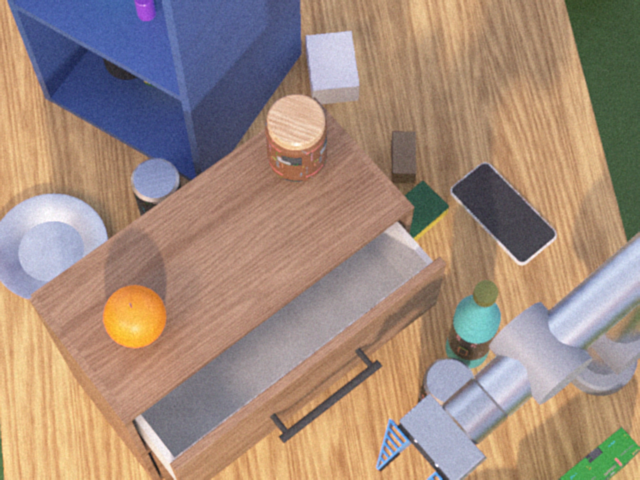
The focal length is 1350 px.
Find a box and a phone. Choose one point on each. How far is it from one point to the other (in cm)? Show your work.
Box: pixel (403, 157), depth ≈ 195.7 cm
Phone: pixel (503, 213), depth ≈ 195.3 cm
Offset across the image ≈ 16.5 cm
Depth offset = 195.7 − 195.3 = 0.4 cm
Straight-line distance = √(offset across the image² + depth offset²) = √(16.5² + 0.4²) = 16.5 cm
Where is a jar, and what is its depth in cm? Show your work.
Position in the image: (296, 138)
Edge pixels: (266, 138), (326, 138)
Size in pixels = 326 − 266 = 60 px
Actual size ≈ 6.9 cm
Depth = focal length × actual size ÷ size in pixels = 1350 × 6.9 ÷ 60 = 155.2 cm
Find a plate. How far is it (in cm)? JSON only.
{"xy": [45, 240], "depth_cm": 194.0}
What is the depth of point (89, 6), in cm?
177.4
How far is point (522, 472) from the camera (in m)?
1.820
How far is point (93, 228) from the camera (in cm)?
193.7
